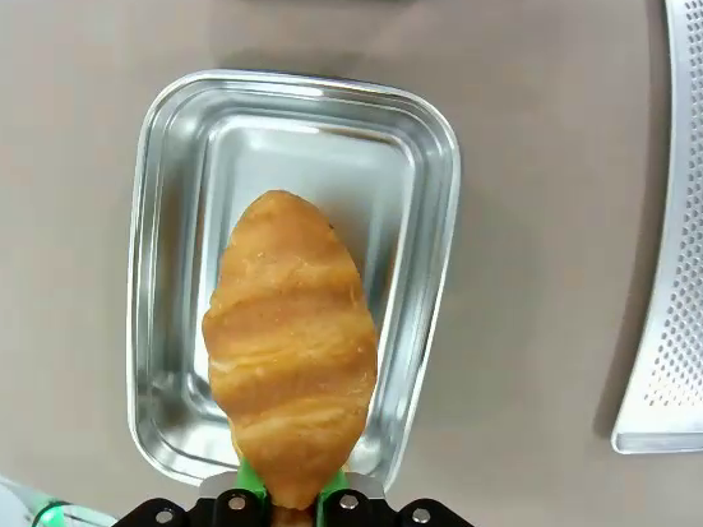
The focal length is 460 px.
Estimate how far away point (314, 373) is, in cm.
10.9
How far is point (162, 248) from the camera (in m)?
0.206
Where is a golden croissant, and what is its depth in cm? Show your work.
Pixel: (291, 352)
Endpoints: (208, 363), (369, 404)
Size in pixels = √((369 - 208)² + (404 - 363)²) = 166 px
Actual size ≈ 4.2 cm
Distance from the camera = focal length × actual size / size in pixels = 460 × 4.2 / 166 = 11.6 cm
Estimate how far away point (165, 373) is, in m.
0.229
